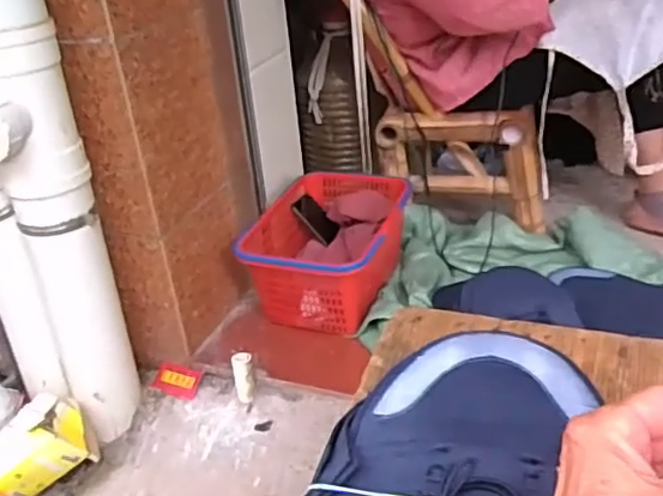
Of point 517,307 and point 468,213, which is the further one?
point 468,213

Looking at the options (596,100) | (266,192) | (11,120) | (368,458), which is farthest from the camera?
(596,100)

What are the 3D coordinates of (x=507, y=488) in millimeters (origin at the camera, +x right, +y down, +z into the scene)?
(99, 135, 390)

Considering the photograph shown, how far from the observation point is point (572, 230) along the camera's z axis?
131.7 cm

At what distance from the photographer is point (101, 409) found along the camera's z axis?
1081 millimetres

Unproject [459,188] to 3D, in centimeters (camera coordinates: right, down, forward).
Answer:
(24.9, -11.6, 134.9)

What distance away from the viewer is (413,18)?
1.197 metres

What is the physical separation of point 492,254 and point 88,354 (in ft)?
2.379

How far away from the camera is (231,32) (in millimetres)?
1109

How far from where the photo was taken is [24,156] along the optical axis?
0.901m

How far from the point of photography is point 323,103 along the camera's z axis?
5.102ft

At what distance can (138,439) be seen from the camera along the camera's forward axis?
3.630 ft

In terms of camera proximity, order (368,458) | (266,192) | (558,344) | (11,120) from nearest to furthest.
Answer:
1. (368,458)
2. (558,344)
3. (11,120)
4. (266,192)

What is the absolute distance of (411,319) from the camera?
0.607m

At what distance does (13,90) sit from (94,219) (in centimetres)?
21.5

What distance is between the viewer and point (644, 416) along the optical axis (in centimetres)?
31.3

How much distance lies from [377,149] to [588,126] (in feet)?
1.652

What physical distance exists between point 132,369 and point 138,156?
14.26 inches

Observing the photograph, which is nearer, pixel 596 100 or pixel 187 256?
pixel 187 256

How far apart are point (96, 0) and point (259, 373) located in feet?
1.982

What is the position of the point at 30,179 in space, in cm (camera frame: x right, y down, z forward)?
(-40.6, -9.3, 92.8)

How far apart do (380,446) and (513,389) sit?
96mm

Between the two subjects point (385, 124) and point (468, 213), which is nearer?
point (385, 124)
